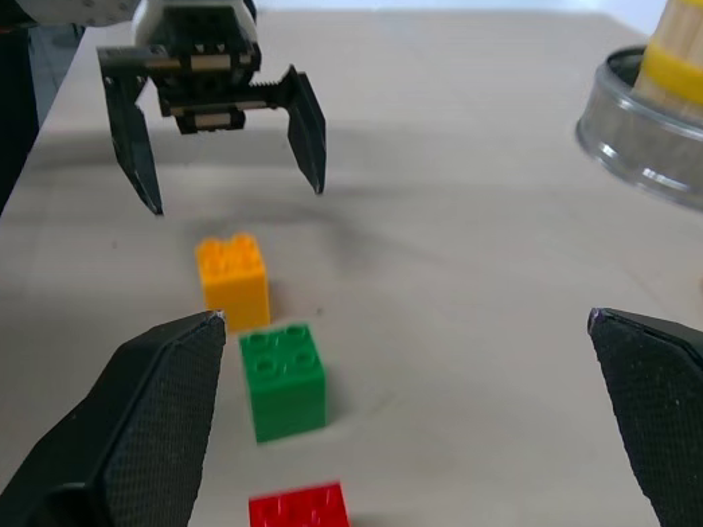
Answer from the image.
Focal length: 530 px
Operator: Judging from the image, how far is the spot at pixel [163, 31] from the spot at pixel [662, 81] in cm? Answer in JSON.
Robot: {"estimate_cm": 38.2}
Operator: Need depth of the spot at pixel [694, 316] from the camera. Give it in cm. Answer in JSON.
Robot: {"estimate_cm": 29.6}
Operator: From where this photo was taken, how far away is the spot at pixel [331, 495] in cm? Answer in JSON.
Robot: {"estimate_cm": 16.7}
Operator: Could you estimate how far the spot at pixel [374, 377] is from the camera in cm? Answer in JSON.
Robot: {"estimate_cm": 25.2}
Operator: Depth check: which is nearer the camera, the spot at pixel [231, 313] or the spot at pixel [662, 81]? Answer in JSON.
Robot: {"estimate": "spot at pixel [231, 313]"}
